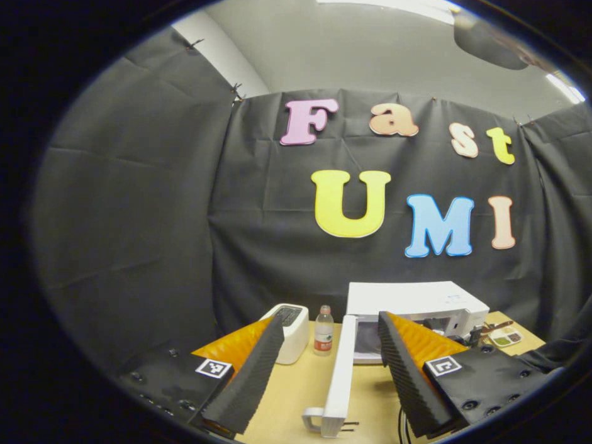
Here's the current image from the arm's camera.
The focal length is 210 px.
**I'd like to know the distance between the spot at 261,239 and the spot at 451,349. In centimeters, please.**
It comes to 83.8 centimeters.

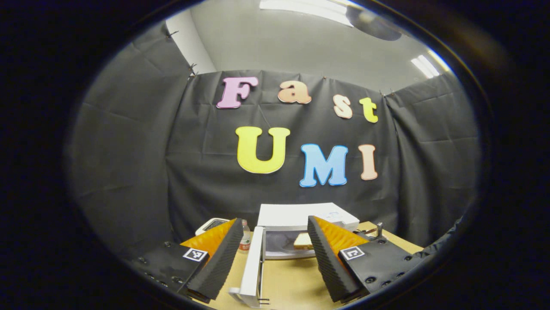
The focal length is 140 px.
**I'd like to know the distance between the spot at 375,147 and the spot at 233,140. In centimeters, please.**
It comes to 114.2 centimeters.

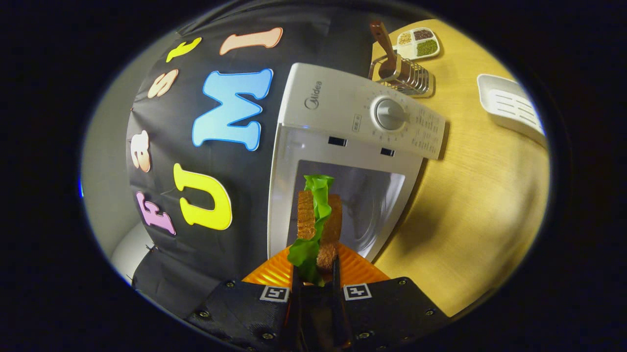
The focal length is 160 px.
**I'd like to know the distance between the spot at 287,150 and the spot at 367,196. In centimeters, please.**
It comes to 23.4 centimeters.

